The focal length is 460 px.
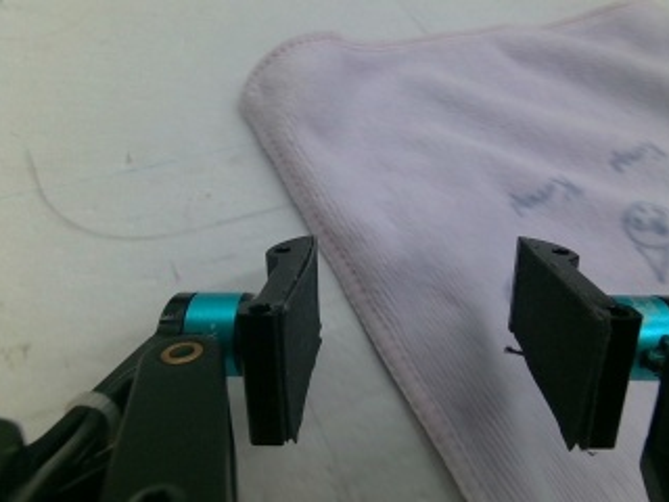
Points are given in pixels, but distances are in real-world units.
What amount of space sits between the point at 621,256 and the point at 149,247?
0.455 ft

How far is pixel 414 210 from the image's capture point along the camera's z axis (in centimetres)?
12.3

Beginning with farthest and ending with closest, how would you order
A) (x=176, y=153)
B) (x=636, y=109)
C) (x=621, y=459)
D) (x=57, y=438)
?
(x=636, y=109) > (x=176, y=153) > (x=621, y=459) > (x=57, y=438)

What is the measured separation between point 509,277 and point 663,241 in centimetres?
7.4

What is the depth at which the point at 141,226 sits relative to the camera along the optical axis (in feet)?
0.40

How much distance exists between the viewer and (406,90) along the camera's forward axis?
164mm

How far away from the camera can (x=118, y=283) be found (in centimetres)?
11.2

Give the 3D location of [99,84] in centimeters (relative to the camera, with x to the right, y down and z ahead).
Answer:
(-7.2, -5.1, 14.5)

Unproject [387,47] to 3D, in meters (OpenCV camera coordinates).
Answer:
(0.021, -0.081, 0.178)

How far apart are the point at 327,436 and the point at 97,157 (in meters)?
0.10

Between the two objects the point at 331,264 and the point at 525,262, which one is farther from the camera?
the point at 331,264

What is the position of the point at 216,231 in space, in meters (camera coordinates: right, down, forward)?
(-0.031, -0.005, 0.123)

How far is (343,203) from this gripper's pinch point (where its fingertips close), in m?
0.03

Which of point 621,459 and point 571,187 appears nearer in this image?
point 621,459

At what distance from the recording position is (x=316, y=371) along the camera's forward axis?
0.351ft

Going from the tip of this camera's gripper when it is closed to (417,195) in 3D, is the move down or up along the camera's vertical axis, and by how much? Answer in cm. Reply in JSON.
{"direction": "up", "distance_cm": 2.3}

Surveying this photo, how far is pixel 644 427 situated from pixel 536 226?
0.06m

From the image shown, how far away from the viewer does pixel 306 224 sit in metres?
0.13

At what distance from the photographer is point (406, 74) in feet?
0.56

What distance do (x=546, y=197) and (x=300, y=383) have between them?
0.358 ft

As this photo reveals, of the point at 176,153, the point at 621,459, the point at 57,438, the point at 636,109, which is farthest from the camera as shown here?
the point at 636,109

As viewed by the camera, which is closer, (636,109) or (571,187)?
(571,187)

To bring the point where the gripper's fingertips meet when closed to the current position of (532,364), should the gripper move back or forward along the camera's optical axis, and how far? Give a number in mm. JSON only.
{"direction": "back", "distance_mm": 25}

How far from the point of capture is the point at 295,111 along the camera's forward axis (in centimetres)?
15.1

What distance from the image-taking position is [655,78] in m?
0.19

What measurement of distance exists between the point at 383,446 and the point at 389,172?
7.8cm

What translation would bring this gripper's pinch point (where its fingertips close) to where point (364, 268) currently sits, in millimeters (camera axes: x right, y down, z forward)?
(-11, -3, 9)
